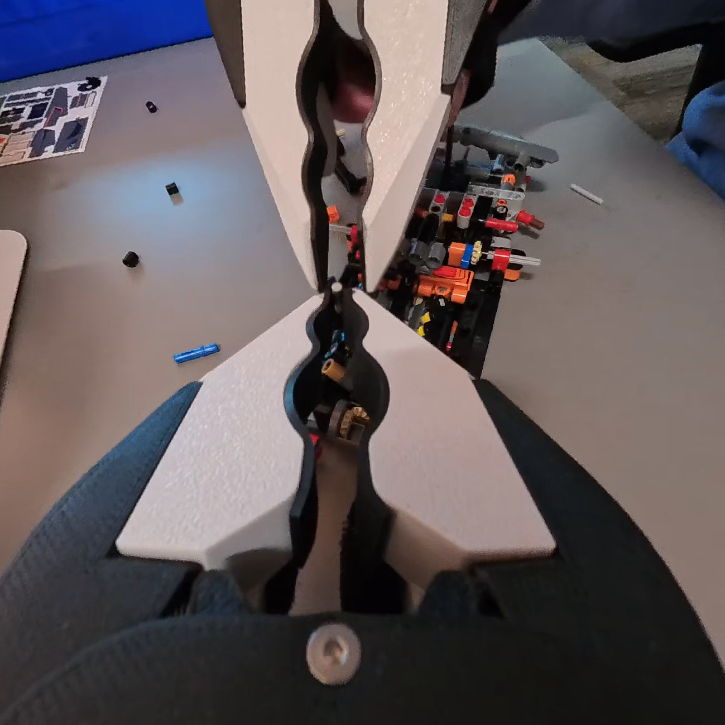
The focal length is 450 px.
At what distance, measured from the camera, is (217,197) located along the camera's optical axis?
1.058ft

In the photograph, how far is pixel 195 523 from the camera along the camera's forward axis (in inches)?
2.63

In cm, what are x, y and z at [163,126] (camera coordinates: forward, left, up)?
(38.4, 18.0, 21.3)

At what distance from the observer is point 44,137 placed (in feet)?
1.271

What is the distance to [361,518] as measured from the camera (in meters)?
0.078

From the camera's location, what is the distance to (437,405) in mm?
90

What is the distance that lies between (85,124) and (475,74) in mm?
405

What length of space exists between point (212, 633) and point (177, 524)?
2.0cm

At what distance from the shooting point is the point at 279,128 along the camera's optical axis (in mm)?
141

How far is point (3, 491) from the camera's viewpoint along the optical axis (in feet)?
0.679

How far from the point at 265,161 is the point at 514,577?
0.139 meters

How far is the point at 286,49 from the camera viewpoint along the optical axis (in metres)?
0.135

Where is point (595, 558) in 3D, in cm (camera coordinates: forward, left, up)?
(6.6, -3.2, -2.7)

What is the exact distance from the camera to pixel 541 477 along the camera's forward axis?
0.077 meters

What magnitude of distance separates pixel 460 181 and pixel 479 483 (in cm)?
23.0

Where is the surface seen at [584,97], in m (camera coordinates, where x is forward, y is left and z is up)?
(0.363, -0.177, 0.215)
